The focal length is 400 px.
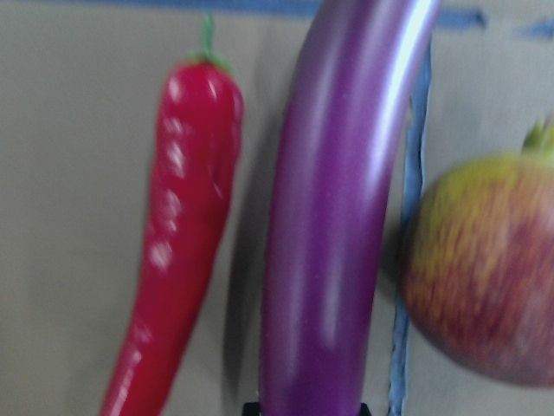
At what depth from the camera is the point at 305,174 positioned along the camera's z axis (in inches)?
4.51

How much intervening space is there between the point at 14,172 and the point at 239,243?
0.107 metres

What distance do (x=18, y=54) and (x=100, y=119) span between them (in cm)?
4.9

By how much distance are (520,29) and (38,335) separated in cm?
25.9

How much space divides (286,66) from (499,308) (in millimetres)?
129

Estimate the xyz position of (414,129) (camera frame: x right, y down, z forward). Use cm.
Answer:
(6.2, -3.6, 18.2)

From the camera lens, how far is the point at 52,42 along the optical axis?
183 mm

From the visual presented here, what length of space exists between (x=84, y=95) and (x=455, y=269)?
0.169 meters

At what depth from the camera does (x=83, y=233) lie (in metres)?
0.181

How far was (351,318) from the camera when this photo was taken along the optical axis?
120 millimetres

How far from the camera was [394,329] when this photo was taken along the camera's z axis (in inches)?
7.06

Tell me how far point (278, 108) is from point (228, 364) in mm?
117

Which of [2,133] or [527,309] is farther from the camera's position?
[2,133]

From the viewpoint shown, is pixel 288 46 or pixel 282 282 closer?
pixel 282 282

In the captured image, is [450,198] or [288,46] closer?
[450,198]

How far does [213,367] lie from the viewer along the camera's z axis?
18.0 cm

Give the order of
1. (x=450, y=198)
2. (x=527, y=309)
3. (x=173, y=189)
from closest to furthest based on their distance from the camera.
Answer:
1. (x=527, y=309)
2. (x=450, y=198)
3. (x=173, y=189)

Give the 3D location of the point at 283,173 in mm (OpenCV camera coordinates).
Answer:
(2, -11, 120)

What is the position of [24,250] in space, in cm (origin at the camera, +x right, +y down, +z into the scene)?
(-11.4, 1.8, 18.1)

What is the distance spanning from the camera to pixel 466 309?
0.119m

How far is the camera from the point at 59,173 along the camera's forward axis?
0.182 meters

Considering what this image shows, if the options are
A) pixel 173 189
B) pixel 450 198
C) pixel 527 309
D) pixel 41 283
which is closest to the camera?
pixel 527 309

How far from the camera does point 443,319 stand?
0.415ft
